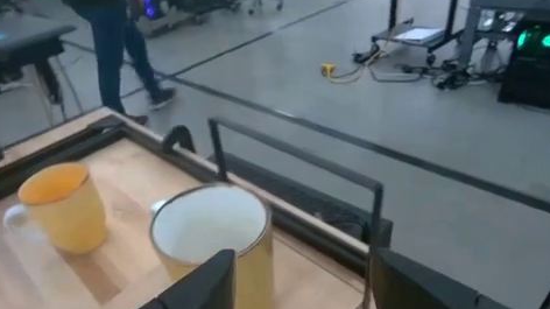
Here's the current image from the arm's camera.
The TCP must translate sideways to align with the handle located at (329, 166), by 0.038 meters to the right.
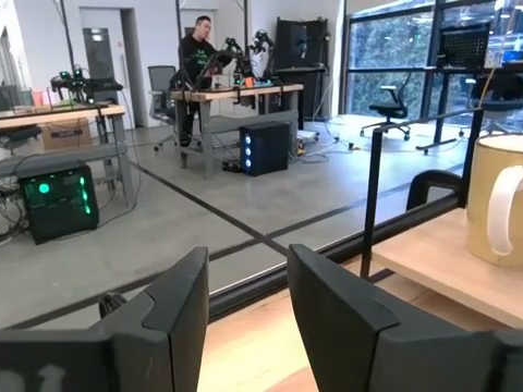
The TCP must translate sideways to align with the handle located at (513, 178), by 0.246 meters to the right.
